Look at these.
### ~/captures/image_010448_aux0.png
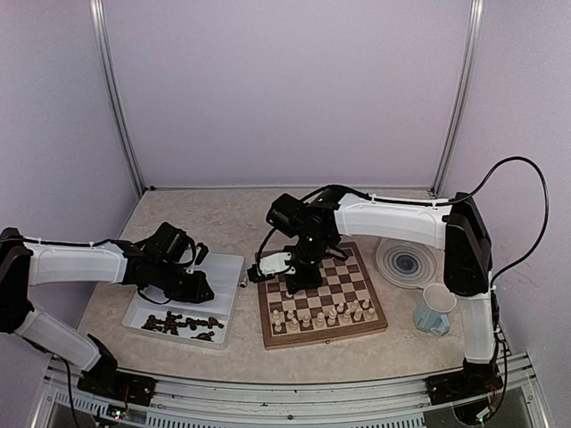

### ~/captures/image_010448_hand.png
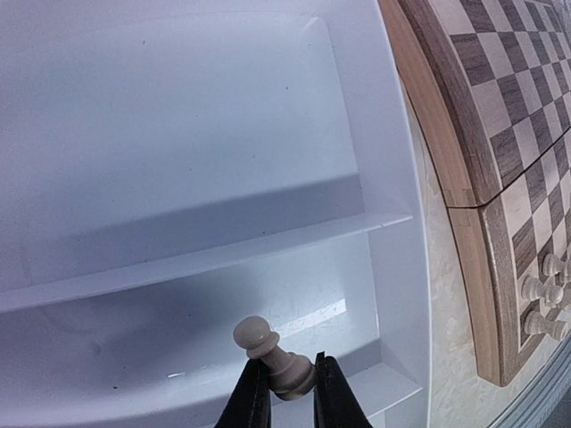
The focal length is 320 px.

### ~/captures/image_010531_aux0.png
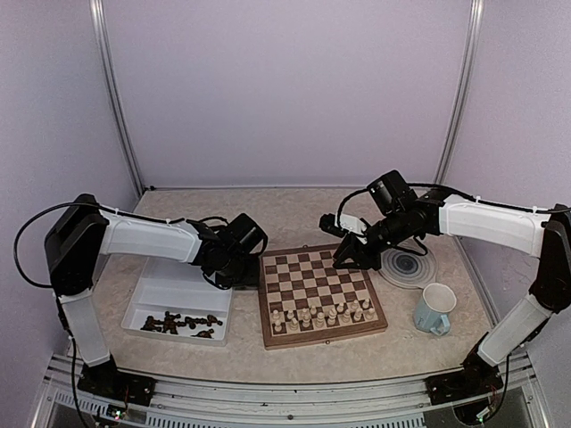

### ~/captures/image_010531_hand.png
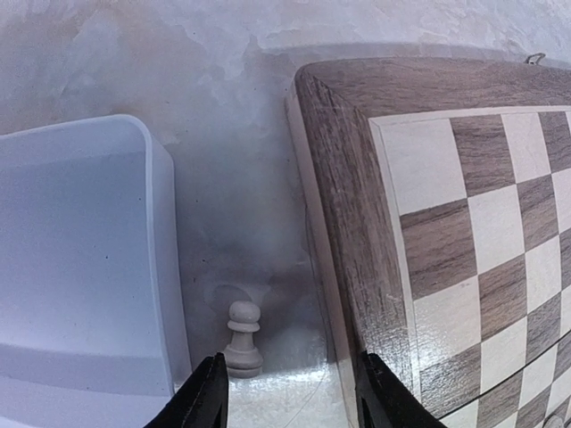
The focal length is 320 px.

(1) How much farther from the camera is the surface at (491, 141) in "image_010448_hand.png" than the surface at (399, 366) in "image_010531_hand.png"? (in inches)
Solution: 1.7 inches.
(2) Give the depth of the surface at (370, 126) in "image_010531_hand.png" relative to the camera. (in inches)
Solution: Around 3.8 inches.
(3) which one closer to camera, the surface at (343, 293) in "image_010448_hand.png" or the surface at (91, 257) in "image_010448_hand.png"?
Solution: The surface at (91, 257) in "image_010448_hand.png".
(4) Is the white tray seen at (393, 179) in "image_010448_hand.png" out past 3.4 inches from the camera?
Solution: Yep.
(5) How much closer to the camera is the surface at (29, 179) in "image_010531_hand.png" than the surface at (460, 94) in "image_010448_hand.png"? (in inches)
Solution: 1.3 inches.
